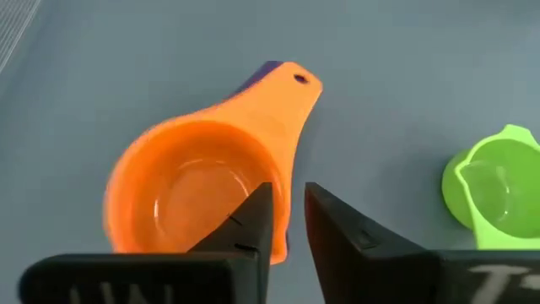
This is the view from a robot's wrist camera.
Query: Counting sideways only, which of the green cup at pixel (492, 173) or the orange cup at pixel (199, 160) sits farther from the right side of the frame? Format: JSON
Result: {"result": "the orange cup"}
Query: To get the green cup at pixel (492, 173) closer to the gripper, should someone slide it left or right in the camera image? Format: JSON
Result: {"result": "left"}
